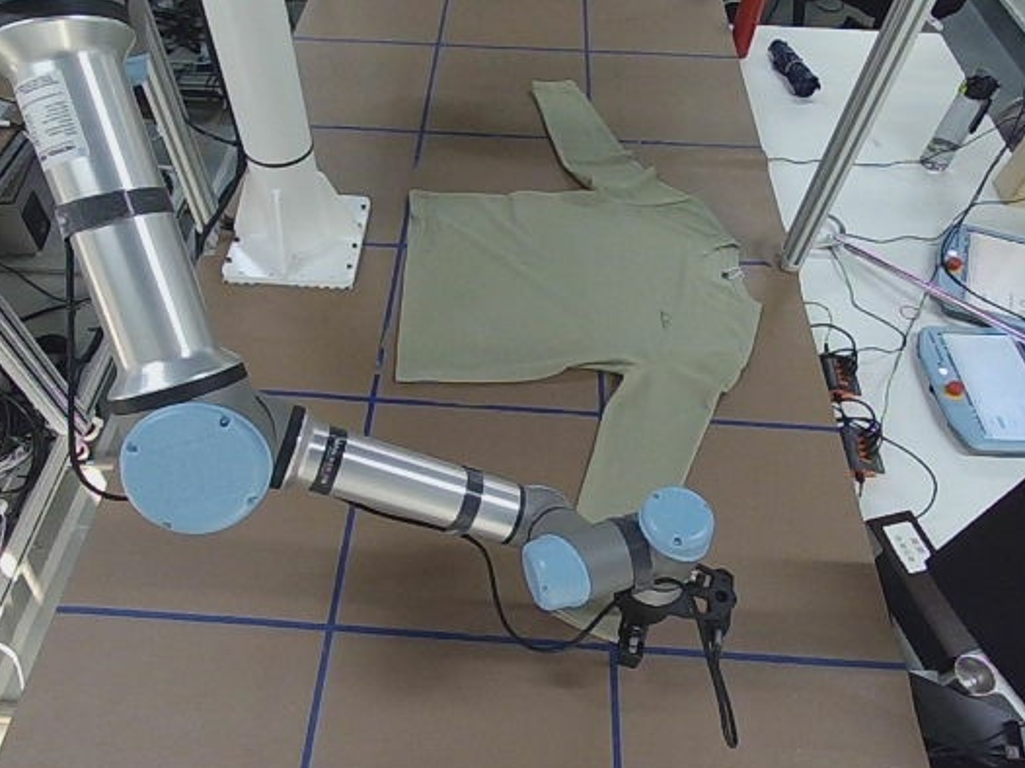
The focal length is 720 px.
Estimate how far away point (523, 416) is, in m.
1.24
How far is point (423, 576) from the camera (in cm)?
106.7
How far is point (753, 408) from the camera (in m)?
1.25
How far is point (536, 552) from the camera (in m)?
0.73
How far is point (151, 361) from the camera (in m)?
0.59
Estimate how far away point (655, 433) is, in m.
1.22
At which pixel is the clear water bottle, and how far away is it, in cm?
(957, 123), 186.1 cm
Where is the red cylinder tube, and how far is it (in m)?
(751, 4), 1.975 m
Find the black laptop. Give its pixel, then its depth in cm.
(1006, 599), 89.5 cm
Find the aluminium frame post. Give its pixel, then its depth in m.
(889, 49), 1.072 m
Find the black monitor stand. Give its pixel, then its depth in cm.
(988, 765), 97.5 cm
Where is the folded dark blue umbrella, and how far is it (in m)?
(796, 71), 2.010 m
